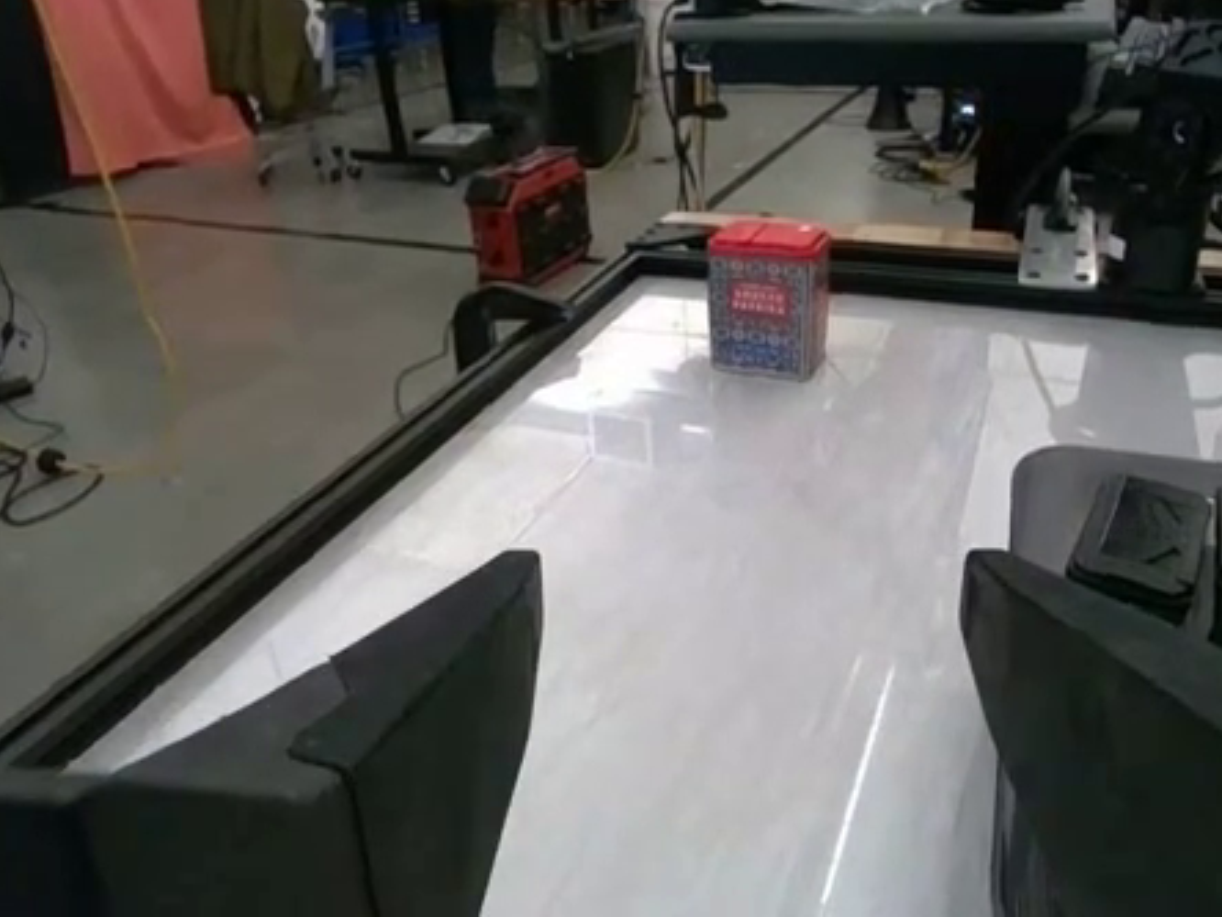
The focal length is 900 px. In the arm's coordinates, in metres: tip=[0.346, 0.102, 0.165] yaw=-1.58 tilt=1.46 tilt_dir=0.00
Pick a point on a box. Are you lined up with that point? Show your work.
Box: pixel (766, 254)
Going straight down, the gripper lands: below the picture
Gap right in the picture ≈ 0.037 m
Gap up in the picture ≈ 0.409 m
Picture right, in the arm's axes = (cos(yaw), sin(yaw)) = (cos(-1.58), sin(-1.58)) = (-0.009, -1.000)
Picture up, in the arm's axes = (-sin(yaw), cos(yaw)) = (1.000, -0.009)
Move = gap right × picture right + gap up × picture up = 0.037 × (-0.009, -1.000) + 0.409 × (1.000, -0.009) = (0.409, -0.041) m
New position = tip + move = (0.346, 0.102) + (0.409, -0.041) = (0.755, 0.061) m
Distance to move = √(0.409² + (-0.041)²) = 0.411 m
Lined up (within 0.02 m)? 0.411 ≥ 0.02, so no
